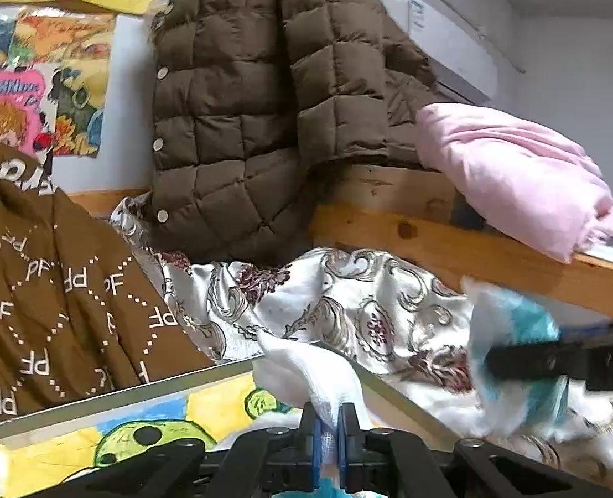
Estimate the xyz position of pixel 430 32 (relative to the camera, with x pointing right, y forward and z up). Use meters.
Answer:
(0.466, 1.433, 0.875)

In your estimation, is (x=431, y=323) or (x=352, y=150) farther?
(x=352, y=150)

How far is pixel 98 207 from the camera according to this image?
2.852 feet

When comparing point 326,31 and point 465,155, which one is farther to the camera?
point 326,31

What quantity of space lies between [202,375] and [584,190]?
1.550ft

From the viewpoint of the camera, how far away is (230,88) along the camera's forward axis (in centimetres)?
65.8

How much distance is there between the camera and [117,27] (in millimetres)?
842

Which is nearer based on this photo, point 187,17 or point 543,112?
point 187,17

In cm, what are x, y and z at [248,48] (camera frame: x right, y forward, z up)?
(-10.0, 64.2, 34.2)

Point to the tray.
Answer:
[114,398]

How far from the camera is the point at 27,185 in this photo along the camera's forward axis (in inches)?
18.88

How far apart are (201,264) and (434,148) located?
42.1 centimetres

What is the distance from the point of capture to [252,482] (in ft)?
0.234

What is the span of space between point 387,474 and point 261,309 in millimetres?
488

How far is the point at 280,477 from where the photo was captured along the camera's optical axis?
0.293 feet

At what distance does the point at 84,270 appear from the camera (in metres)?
0.403

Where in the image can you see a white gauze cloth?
[311,372]

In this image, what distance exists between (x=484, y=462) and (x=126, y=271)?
43.2 cm

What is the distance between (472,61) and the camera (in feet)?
5.548
